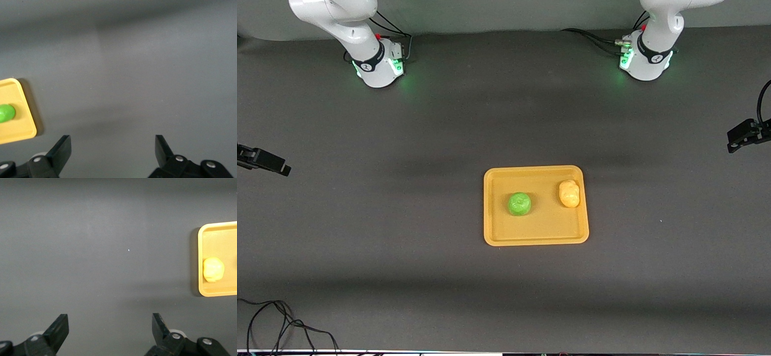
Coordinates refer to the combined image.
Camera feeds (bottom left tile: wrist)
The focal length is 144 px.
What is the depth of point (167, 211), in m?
0.521
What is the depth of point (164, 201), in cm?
51.6
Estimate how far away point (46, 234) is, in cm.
54.6
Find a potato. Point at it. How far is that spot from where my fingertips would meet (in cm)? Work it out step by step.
Where the fingertips would meet: pixel (110, 322), depth ≈ 16.4 cm
Potato: pixel (213, 269), depth ≈ 49.2 cm
Ahead = object depth − fingertip depth = 49.2 − 16.4 = 32.8 cm
Right of the fingertips ≈ 33.3 cm
Down from the fingertips ≈ -5.8 cm
Straight-line distance = √(ahead² + right² + down²) = √(32.8² + 33.3² + (-5.8)²) = 47.1 cm
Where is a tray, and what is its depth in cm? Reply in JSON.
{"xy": [218, 289], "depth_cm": 54.3}
